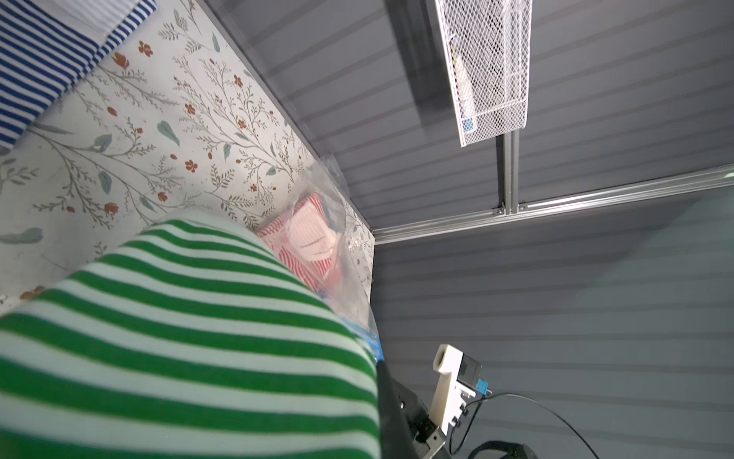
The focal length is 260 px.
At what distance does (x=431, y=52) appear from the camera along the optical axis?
18.90 inches

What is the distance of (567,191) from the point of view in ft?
2.369

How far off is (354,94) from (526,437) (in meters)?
0.775

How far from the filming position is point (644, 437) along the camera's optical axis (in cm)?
47.5

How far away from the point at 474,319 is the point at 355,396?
28.20 inches

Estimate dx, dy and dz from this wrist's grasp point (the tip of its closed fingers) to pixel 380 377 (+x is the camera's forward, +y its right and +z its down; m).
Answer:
(-0.011, 0.005, -0.005)

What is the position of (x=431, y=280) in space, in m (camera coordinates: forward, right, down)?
(0.812, 0.206, 0.151)

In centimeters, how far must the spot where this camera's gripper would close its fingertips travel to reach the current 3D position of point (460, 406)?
26.7

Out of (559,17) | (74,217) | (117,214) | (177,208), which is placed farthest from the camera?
(559,17)

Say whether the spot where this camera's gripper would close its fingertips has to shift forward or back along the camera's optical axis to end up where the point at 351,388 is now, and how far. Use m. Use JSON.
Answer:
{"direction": "back", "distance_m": 0.018}

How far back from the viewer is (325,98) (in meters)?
0.575

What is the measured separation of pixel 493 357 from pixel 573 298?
0.235 meters

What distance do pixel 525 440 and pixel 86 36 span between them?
911 millimetres

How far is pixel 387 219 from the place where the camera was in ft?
3.014

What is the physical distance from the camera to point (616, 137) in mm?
575

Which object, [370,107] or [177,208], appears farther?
[370,107]

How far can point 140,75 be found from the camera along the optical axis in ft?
1.058

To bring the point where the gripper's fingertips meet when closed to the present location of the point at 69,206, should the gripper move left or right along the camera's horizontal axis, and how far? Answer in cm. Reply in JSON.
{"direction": "left", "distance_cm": 28.8}

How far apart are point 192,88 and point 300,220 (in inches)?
9.94

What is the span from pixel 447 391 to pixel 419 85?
511 millimetres

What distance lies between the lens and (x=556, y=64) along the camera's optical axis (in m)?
0.472

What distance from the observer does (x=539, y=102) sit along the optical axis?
20.87 inches

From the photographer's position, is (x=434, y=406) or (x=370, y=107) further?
(x=370, y=107)

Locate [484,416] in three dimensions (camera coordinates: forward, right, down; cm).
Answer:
(58.8, 27.0, 40.1)

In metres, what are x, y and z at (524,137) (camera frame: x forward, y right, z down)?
(0.599, 0.368, -0.201)

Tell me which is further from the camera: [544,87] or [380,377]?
[544,87]

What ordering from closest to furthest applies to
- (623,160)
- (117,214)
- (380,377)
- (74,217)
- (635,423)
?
(380,377)
(74,217)
(117,214)
(635,423)
(623,160)
